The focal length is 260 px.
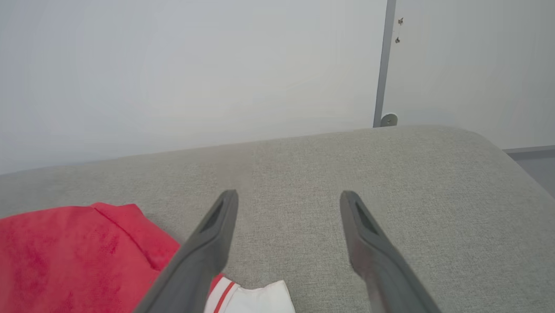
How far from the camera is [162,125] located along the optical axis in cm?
60.8

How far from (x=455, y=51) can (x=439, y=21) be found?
0.284 feet

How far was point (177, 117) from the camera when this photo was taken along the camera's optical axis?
0.59m

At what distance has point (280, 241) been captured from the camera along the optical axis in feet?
0.92

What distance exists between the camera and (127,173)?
419 millimetres

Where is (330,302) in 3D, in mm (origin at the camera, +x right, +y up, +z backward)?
(47, -129, -231)

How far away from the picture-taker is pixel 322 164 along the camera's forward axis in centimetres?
37.4

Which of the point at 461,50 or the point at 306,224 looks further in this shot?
the point at 461,50

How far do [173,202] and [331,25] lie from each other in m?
0.41

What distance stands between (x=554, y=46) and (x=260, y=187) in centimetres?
75.2

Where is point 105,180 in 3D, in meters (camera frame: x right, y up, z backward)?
(-0.270, -0.038, -0.415)

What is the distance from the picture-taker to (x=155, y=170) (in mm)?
414

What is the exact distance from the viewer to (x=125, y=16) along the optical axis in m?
0.46

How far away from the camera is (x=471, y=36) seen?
54.2 centimetres

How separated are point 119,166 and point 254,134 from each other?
0.29 metres

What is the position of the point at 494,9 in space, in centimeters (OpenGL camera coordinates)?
(45.0, 30.5, -50.7)

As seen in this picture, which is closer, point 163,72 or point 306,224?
point 306,224

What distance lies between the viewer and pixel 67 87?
540 millimetres

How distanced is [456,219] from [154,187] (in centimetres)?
38.6

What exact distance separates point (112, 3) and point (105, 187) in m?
0.32

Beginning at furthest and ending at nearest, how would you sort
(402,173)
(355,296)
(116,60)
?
(116,60) → (402,173) → (355,296)

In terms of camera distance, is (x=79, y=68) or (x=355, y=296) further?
(x=79, y=68)

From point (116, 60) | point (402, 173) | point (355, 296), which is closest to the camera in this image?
point (355, 296)
